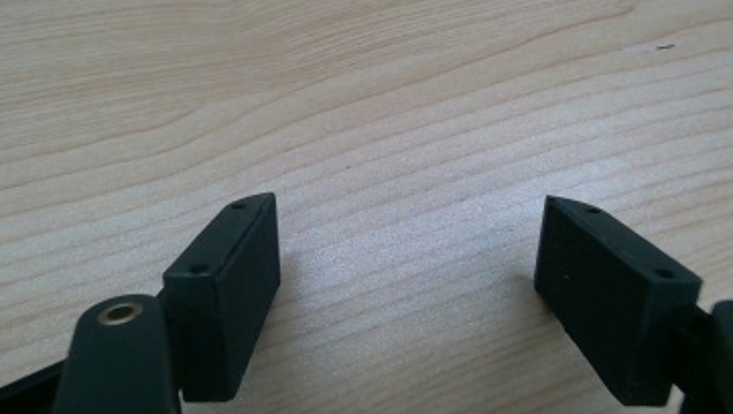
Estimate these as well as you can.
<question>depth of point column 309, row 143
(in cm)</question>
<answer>around 12.9 cm</answer>
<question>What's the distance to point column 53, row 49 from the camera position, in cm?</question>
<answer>around 14.7 cm</answer>
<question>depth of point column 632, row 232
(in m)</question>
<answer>around 0.075 m</answer>
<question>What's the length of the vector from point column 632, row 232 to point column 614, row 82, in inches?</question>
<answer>around 3.4 in</answer>
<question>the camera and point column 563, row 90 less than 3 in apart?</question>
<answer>no</answer>
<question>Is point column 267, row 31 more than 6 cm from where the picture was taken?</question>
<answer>yes</answer>
